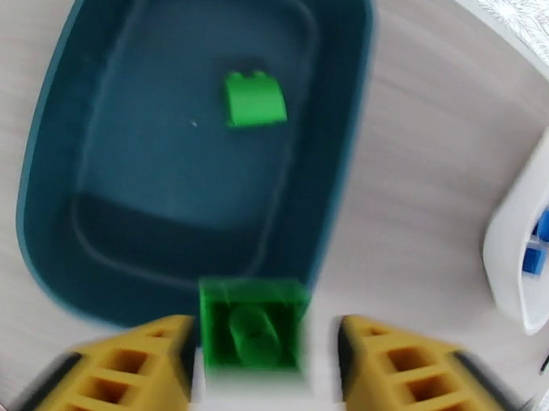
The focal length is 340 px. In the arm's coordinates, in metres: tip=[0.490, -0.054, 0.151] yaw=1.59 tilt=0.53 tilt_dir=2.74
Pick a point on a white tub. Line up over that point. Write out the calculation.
White tub: at (516, 257)
Spot straight below the gripper: (211, 243)
Gap right in the image ~ 0.249 m
Gap up in the image ~ -0.027 m
Image right, in the arm's axes = (cos(yaw), sin(yaw)) = (cos(1.59), sin(1.59)) = (-0.019, 1.000)
Image up, in the arm's axes = (-sin(yaw), cos(yaw)) = (-1.000, -0.019)
Move = gap right * image right + gap up * image up = 0.249 * (-0.019, 1.000) + (-0.027) * (-1.000, -0.019) = (0.022, 0.250) m
Target = tip + move = (0.490, -0.054) + (0.022, 0.250) = (0.512, 0.196) m
Distance to move = sqrt(0.022**2 + 0.250**2) = 0.251 m
Lined up before moving (within 0.02 m)? 0.251 >= 0.02, so no
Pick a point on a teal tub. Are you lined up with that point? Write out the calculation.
Teal tub: at (50, 176)
Spot straight below the gripper: (211, 243)
Gap right in the image ~ -0.097 m
Gap up in the image ~ 0.044 m
Image right, in the arm's axes = (cos(yaw), sin(yaw)) = (cos(1.59), sin(1.59)) = (-0.019, 1.000)
Image up, in the arm's axes = (-sin(yaw), cos(yaw)) = (-1.000, -0.019)
Move = gap right * image right + gap up * image up = -0.097 * (-0.019, 1.000) + 0.044 * (-1.000, -0.019) = (-0.042, -0.098) m
Target = tip + move = (0.490, -0.054) + (-0.042, -0.098) = (0.448, -0.152) m
Distance to move = sqrt((-0.042)**2 + (-0.098)**2) = 0.107 m
Lined up (within 0.02 m)? 0.107 >= 0.02, so no
